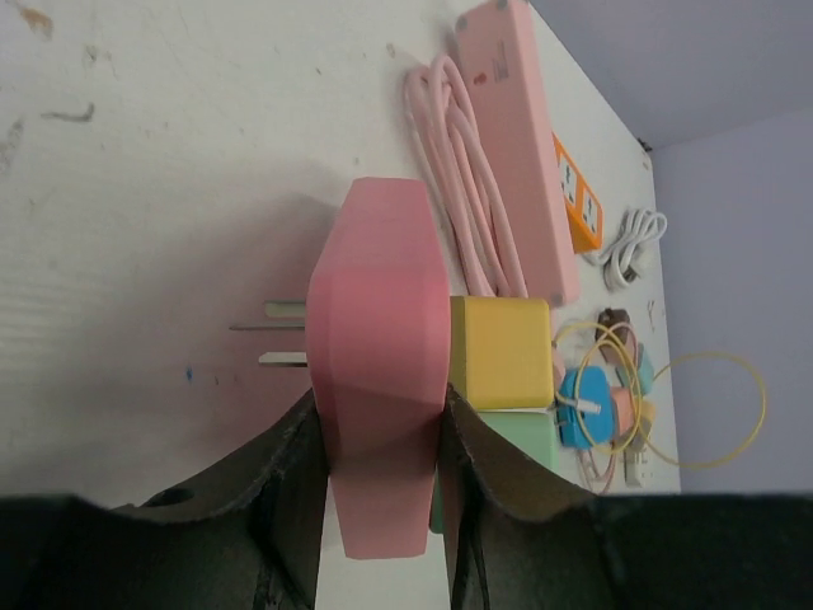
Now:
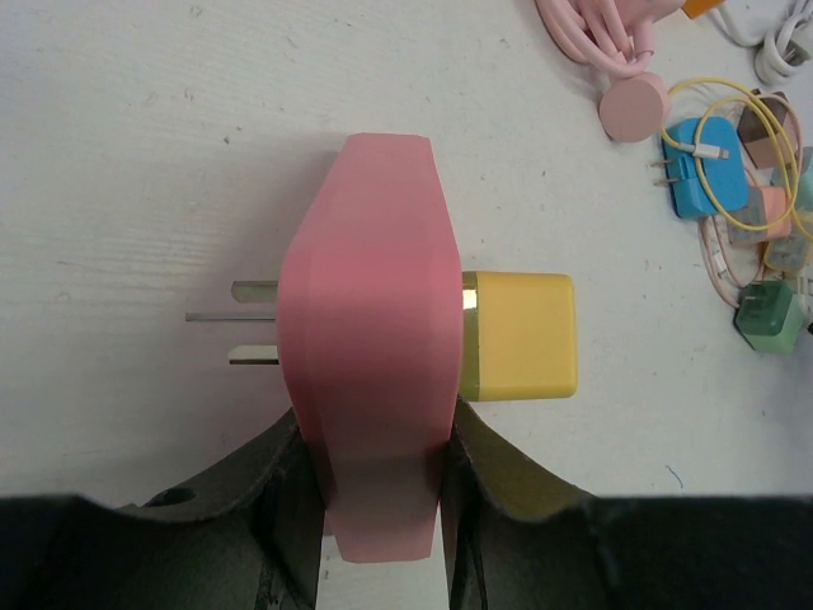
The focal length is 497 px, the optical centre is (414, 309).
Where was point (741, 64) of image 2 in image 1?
[597, 278]
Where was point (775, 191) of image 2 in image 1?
[624, 397]
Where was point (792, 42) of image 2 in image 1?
[629, 266]
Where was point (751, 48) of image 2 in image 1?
[602, 265]
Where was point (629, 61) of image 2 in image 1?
hidden
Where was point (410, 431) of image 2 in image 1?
moved
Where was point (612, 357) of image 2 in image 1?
hidden
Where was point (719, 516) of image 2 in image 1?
on the gripper
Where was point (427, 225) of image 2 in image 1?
moved
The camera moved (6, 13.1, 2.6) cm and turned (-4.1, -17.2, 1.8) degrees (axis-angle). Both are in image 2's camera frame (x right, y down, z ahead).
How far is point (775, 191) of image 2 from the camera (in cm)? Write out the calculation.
Match in image 1: (624, 397)
Lens distortion: small
Without the rotation = (624, 397) rotated by (4.1, 17.2, -1.8) degrees = (832, 364)
Shift in y = 364 - 191 = 173 px
Pixels from centre = 364 - 309 = 55 px
Depth = (focal length × move down - pixels from centre × move ahead) / shift = (497 × 13.1 - 55 × 2.6) / 173 = (6510.7 - 143) / 173 = 6367.7 / 173 = 36.8 cm
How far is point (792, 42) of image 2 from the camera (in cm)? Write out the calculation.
Match in image 1: (629, 266)
Lens distortion: small
Without the rotation = (629, 266) rotated by (4.1, 17.2, -1.8) degrees = (841, 206)
Shift in y = 206 - 42 = 164 px
Pixels from centre = 206 - 309 = -103 px
Depth = (focal length × move down - pixels from centre × move ahead) / shift = (497 × 13.1 - (-103) × 2.6) / 164 = (6510.7 - (-267.8)) / 164 = 6778.5 / 164 = 41.3 cm
